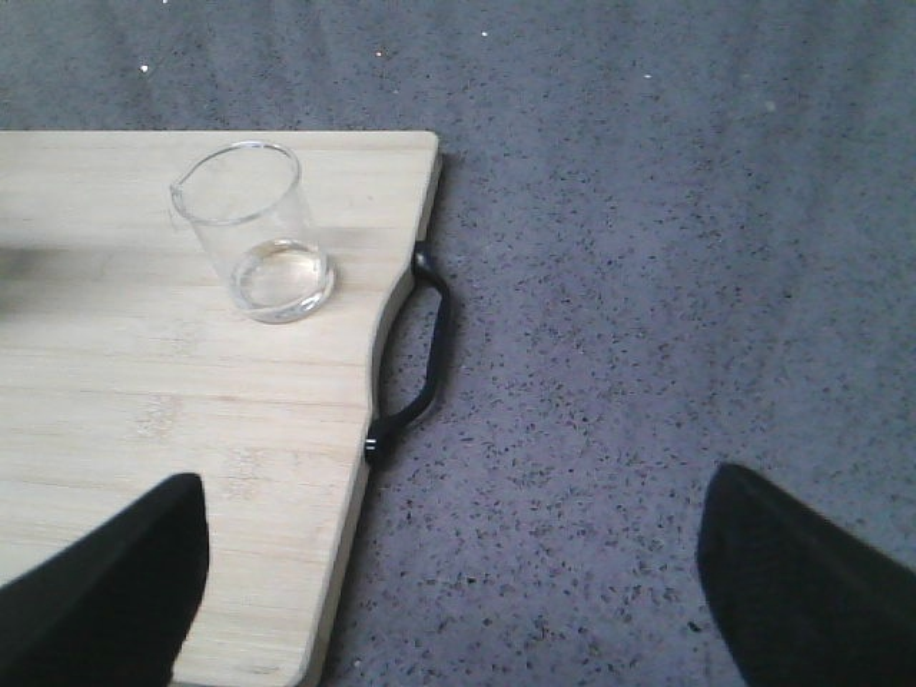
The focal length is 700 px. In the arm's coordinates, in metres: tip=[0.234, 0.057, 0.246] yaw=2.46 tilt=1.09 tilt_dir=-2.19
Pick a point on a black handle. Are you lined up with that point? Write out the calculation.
Black handle: at (441, 331)
Where the gripper would land if it went straight down: below the picture
Error right in the picture: about -0.021 m
Error up in the picture: about 0.144 m
Picture right, in the arm's axes = (cos(yaw), sin(yaw)) = (cos(2.46), sin(2.46)) = (-0.777, 0.630)
Picture up, in the arm's axes = (-sin(yaw), cos(yaw)) = (-0.630, -0.777)
Move = error right * picture right + error up * picture up = -0.021 * (-0.777, 0.630) + 0.144 * (-0.630, -0.777) = (-0.074, -0.125) m
Target = tip + move = (0.234, 0.057) + (-0.074, -0.125) = (0.160, -0.068) m
Length of the move = sqrt((-0.074)^2 + (-0.125)^2) = 0.145 m
Lined up (within 0.02 m)? 0.145 >= 0.02, so no
